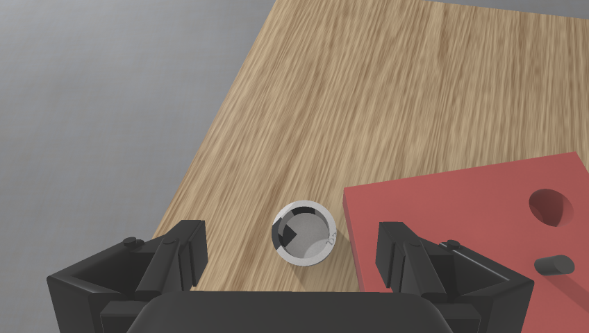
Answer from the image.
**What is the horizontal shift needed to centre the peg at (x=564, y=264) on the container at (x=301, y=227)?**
116 mm

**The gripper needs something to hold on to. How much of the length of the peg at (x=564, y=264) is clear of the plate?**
13 mm

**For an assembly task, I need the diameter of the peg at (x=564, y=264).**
8 mm

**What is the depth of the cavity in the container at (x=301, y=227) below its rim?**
12 mm

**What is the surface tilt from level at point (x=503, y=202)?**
0°

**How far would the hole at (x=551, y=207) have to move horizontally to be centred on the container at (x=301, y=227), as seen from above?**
127 mm

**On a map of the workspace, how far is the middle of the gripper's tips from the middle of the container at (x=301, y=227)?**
12 mm

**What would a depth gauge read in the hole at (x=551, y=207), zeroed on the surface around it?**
23 mm

